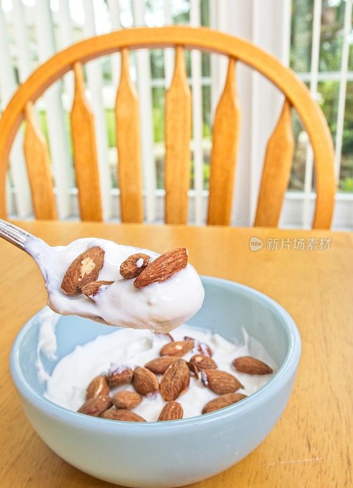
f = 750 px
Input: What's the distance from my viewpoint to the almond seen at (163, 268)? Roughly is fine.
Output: 30 centimeters.
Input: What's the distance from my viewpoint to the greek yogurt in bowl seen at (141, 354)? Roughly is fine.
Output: 35 centimeters.
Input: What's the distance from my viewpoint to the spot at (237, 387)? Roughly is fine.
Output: 31 centimeters.
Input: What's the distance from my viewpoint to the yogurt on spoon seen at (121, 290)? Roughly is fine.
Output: 31 centimeters.
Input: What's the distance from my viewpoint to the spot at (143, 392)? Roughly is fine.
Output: 32 centimeters.
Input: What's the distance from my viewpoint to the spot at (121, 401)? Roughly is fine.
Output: 31 centimeters.
